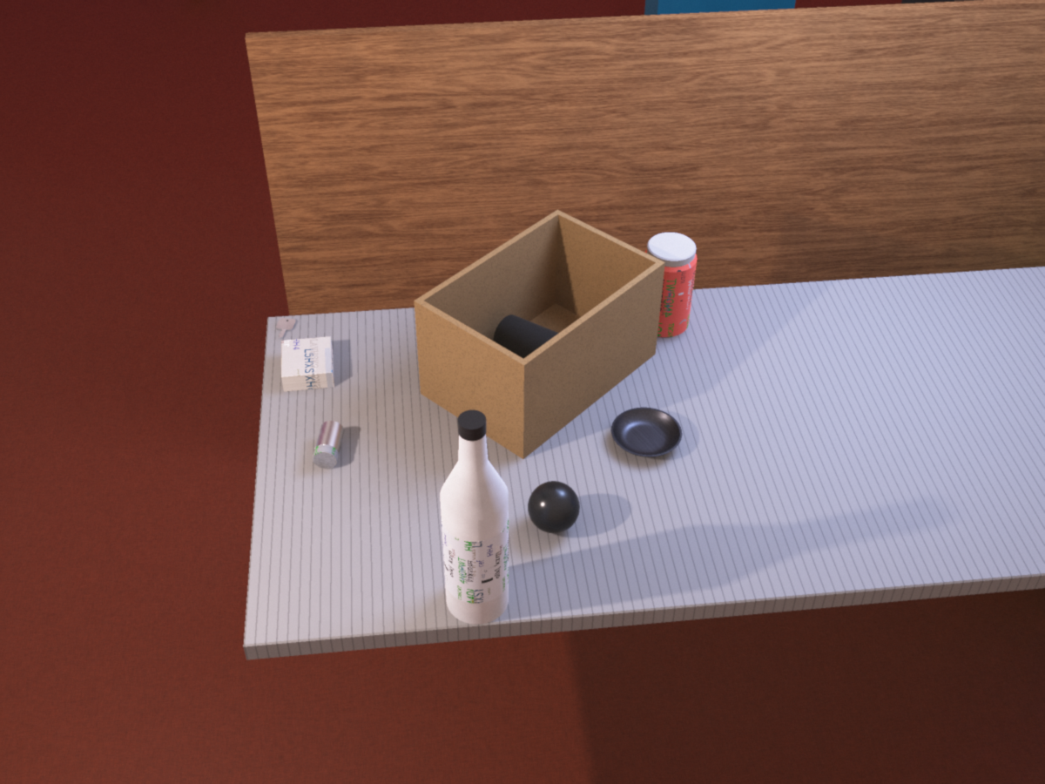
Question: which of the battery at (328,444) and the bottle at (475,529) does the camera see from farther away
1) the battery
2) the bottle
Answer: 1) the battery

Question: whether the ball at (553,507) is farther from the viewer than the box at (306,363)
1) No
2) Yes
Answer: 1) No

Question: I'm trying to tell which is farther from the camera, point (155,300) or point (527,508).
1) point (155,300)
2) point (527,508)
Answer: 1) point (155,300)

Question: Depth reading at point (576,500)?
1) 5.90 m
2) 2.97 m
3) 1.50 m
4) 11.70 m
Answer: 3) 1.50 m

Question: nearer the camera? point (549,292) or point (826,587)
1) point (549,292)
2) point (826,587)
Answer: 2) point (826,587)

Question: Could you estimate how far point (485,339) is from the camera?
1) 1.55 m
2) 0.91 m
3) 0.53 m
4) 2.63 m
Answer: 1) 1.55 m

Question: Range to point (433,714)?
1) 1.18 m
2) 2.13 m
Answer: 2) 2.13 m

